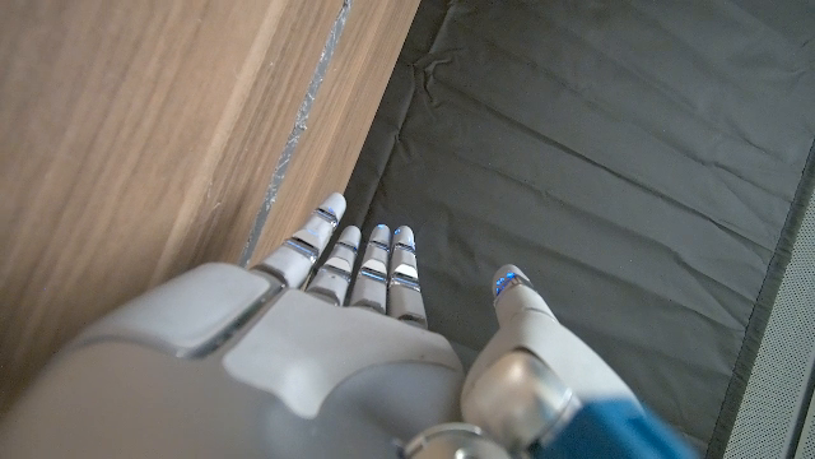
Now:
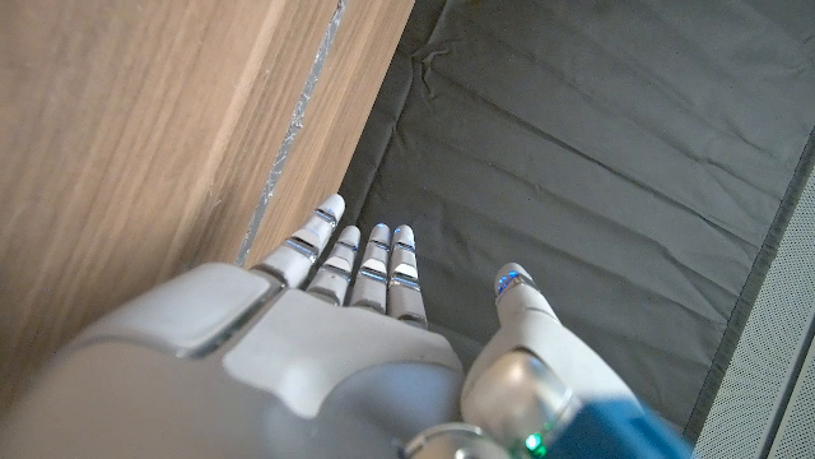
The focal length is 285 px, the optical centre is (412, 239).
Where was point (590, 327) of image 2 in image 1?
[604, 337]
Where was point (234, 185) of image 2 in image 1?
[235, 187]
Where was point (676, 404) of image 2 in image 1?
[698, 418]
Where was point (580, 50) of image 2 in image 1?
[581, 57]
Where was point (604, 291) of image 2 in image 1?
[617, 299]
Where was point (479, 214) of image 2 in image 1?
[486, 222]
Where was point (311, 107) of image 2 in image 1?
[315, 109]
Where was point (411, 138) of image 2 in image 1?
[415, 146]
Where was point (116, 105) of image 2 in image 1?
[99, 80]
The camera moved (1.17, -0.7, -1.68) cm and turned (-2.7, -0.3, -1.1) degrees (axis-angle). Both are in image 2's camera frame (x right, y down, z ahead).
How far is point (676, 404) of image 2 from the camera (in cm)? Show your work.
Same point in image 1: (698, 418)
Lens distortion: small, but non-square pixels can throw off triangulation
Depth by eye ~ 56.0 cm
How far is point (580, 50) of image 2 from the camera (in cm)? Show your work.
Same point in image 1: (581, 57)
Lens distortion: small, but non-square pixels can throw off triangulation
Depth by eye ~ 52.9 cm
